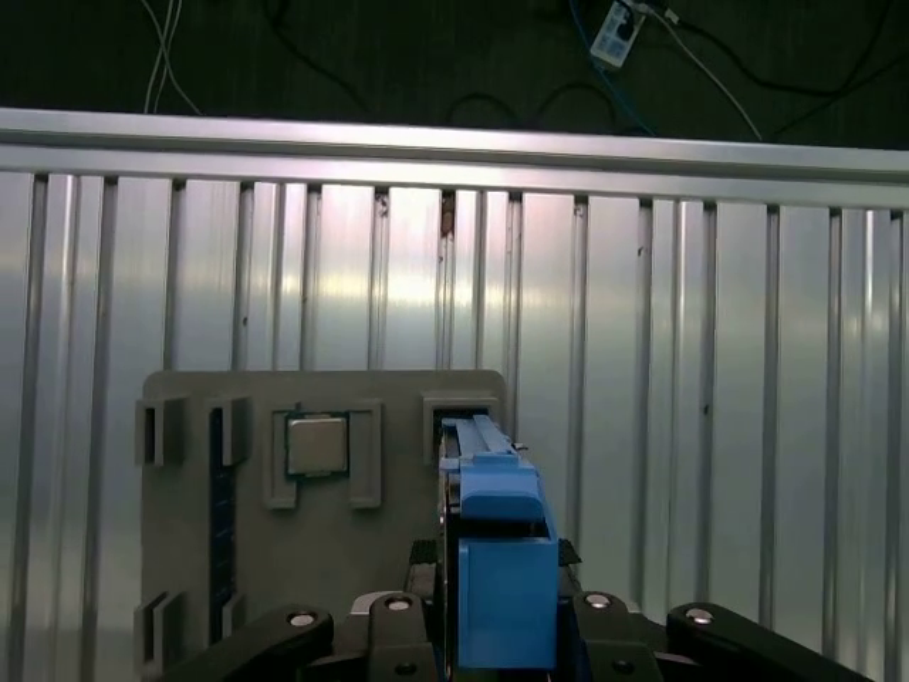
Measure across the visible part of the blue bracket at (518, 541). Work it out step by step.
True span ≈ 2.1 cm
Edge pixels: (459, 547), (558, 538)
Span in the image = √((558 − 459)² + (547 − 538)²) = 99 px
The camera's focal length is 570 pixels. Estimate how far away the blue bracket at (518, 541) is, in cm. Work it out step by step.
Depth = focal length × true span / span in the image = 570 × 2.1 / 99 = 12.1 cm
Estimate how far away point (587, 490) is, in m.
0.335
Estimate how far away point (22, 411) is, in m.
0.325
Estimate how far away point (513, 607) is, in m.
0.116
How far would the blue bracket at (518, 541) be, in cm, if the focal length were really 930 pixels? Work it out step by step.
Depth = focal length × true span / span in the image = 930 × 2.1 / 99 = 19.7 cm
